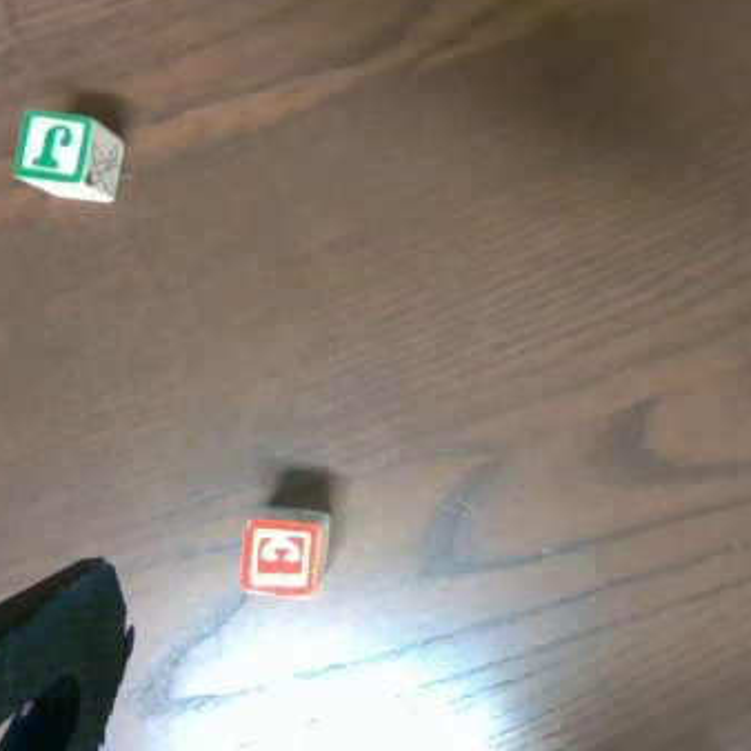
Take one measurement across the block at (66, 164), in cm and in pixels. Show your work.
Real span ≈ 3.5 cm
Opposite edges: (61, 197), (76, 116)
Span in the image = √((76 - 61)² + (197 - 116)²) = 82 px
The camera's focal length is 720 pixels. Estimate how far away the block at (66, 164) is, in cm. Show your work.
Distance = focal length × real span / span in the image = 720 × 3.5 / 82 = 30.7 cm
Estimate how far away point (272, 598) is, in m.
0.323
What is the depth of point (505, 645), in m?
0.323
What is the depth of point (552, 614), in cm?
32.4
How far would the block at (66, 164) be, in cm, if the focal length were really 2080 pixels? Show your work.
Distance = focal length × real span / span in the image = 2080 × 3.5 / 82 = 88.8 cm
